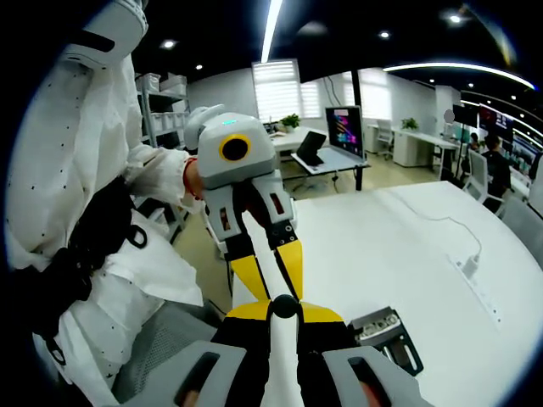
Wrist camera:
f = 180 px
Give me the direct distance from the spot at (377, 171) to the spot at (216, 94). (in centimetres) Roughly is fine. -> 392cm
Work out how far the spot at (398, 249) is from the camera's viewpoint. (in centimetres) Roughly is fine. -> 41cm
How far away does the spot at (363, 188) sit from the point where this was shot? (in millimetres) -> 2377mm
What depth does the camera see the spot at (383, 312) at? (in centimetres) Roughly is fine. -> 24cm
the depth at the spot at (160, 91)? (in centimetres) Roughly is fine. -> 164cm
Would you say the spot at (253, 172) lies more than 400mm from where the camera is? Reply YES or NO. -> NO
